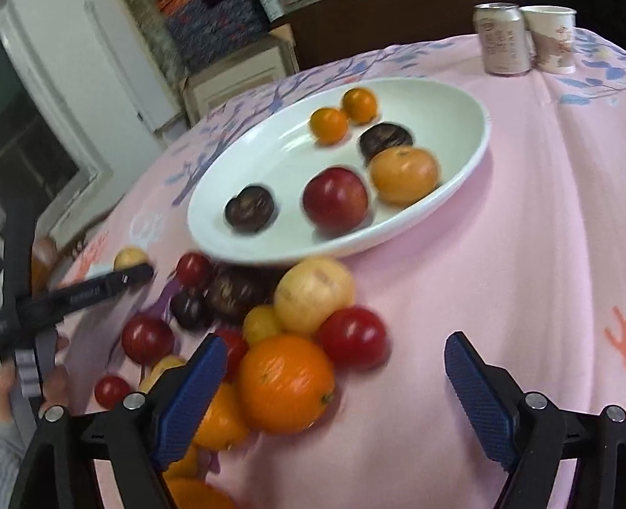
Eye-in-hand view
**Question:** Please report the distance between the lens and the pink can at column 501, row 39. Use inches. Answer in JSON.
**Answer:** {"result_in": 9.8}

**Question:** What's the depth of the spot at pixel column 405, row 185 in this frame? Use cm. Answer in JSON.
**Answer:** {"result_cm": 17.5}

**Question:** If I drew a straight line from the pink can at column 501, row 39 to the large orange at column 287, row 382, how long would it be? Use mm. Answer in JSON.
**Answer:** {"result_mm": 395}

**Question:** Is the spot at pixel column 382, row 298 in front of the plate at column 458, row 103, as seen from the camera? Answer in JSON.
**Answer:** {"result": true}

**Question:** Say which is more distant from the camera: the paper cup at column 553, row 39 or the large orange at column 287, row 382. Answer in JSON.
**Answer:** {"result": "paper cup"}

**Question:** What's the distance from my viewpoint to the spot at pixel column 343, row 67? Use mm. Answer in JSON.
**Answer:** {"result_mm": 487}

